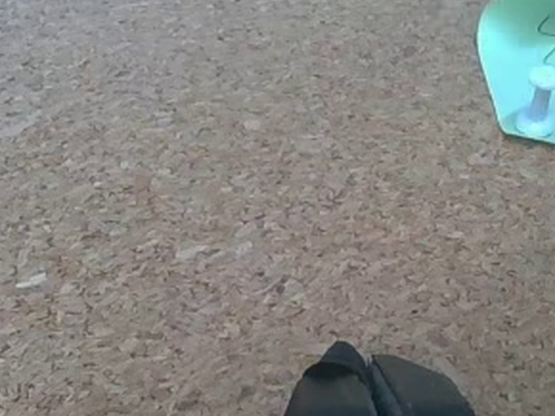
Query: When you look at this picture and think about how far things are from the camera, which would you say is nearer, the spot at pixel (460, 277) or the spot at pixel (265, 106)? Reply in plain English.
Result: Weighing the spot at pixel (460, 277) against the spot at pixel (265, 106) for camera distance, the nearer is the spot at pixel (460, 277).
Query: Who's closer to the camera, the spot at pixel (320, 309) or the spot at pixel (460, 183)? Reply in plain English.
Result: Of the spot at pixel (320, 309) and the spot at pixel (460, 183), the camera is closer to the spot at pixel (320, 309).
Query: If I'm looking through this camera, how far away is the white pushpin at (542, 89) in centimetres? Reply in plain English.
Result: From the lens, the white pushpin at (542, 89) is about 14.0 cm away.
Query: What's the camera's distance to the spot at pixel (12, 393) in centimetres? Reply in plain English.
Result: From the viewpoint of this photo, the spot at pixel (12, 393) is 10.1 cm away.
Query: how far away is the white pushpin at (542, 89) from the spot at pixel (320, 309)
[centimetres] Reply in plain English.
Result: The real-world distance between the spot at pixel (320, 309) and the white pushpin at (542, 89) is approximately 6.2 cm.
Query: Does the spot at pixel (343, 190) lie beyond 20 cm of the camera? Reply YES or NO.
Result: NO
Query: distance from camera to the spot at pixel (280, 133) in centimetres? Reply in plain English.
Result: From the lens, the spot at pixel (280, 133) is about 14.6 cm away.
Query: Tell me the distance between the spot at pixel (12, 393) and the spot at pixel (460, 277). [centimetres] Reply in plain English.
Result: The segment joining the spot at pixel (12, 393) and the spot at pixel (460, 277) has a length of 6.9 cm.
